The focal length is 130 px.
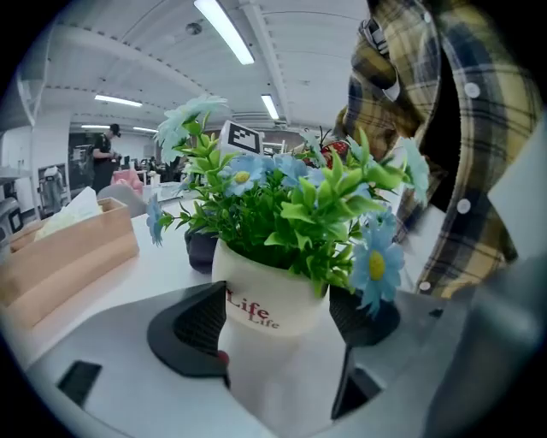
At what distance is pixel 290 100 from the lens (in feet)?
8.69

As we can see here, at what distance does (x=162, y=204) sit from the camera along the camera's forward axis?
251.8 cm

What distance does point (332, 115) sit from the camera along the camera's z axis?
2.94 meters

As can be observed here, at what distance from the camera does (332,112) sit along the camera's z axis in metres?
2.79

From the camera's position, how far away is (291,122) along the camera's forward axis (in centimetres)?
394.7

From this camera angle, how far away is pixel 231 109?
332.7cm

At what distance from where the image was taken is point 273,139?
4.29m

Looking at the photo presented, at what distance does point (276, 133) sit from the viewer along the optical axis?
425.1cm
